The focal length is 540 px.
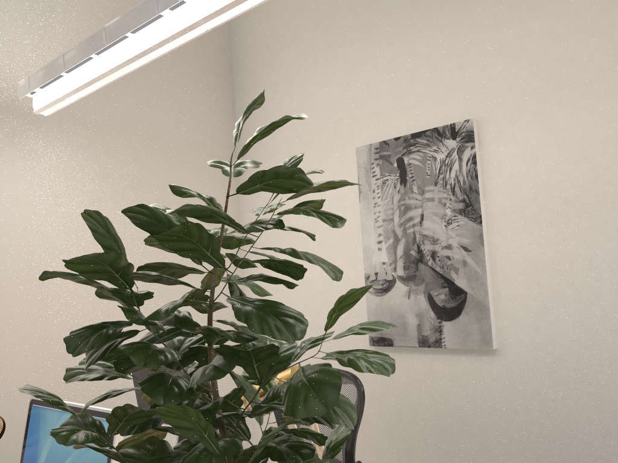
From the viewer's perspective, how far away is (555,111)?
2.56 metres

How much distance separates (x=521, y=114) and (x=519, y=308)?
966mm

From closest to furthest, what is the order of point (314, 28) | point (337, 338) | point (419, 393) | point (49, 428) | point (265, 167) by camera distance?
point (337, 338) < point (49, 428) < point (419, 393) < point (314, 28) < point (265, 167)

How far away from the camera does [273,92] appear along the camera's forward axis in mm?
3730

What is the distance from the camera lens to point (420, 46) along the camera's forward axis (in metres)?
3.02

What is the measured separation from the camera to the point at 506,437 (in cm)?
266

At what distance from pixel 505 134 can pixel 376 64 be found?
36.5 inches

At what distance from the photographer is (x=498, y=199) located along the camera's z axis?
2.72 meters

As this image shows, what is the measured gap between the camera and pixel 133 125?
10.8ft

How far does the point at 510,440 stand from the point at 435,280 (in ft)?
2.85

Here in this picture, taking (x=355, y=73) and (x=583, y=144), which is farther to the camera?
(x=355, y=73)

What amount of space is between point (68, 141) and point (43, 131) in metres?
0.14

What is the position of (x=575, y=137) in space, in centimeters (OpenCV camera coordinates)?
(124, -48, 250)

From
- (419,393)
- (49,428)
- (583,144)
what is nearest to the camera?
(49,428)

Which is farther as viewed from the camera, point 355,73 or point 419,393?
point 355,73

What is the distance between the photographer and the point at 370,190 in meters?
3.14

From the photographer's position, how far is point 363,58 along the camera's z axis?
327cm

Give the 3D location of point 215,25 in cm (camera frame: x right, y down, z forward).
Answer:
(-31, -71, 178)

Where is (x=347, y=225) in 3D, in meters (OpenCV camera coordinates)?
(0.24, -0.09, 3.30)

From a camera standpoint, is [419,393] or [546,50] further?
[419,393]

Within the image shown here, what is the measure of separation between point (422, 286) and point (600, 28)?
1490 mm

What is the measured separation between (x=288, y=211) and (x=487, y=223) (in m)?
2.29

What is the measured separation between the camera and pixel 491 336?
8.76 ft
